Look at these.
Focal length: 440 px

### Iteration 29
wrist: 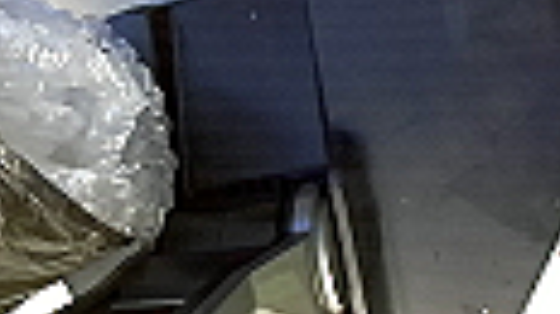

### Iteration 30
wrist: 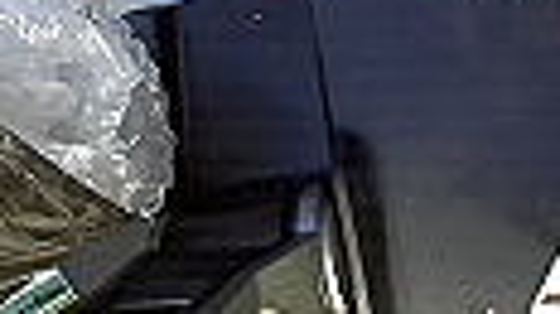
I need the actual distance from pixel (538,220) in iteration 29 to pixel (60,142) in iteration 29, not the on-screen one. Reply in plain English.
As the crow flies, pixel (538,220) in iteration 29 to pixel (60,142) in iteration 29 is 380 mm.

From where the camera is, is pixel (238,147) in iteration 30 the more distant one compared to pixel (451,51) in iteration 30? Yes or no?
yes

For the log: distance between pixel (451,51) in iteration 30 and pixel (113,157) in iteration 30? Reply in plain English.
Measured in 3D, the distance from pixel (451,51) in iteration 30 to pixel (113,157) in iteration 30 is 299 mm.

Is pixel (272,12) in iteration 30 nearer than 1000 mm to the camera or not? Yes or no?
yes

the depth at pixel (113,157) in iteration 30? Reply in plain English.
From where the picture was taken, pixel (113,157) in iteration 30 is about 307 mm away.

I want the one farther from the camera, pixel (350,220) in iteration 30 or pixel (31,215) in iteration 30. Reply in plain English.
Between pixel (350,220) in iteration 30 and pixel (31,215) in iteration 30, the object deeper in the scene is pixel (350,220) in iteration 30.

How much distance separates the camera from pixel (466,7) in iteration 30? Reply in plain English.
From the lens, pixel (466,7) in iteration 30 is about 385 mm away.

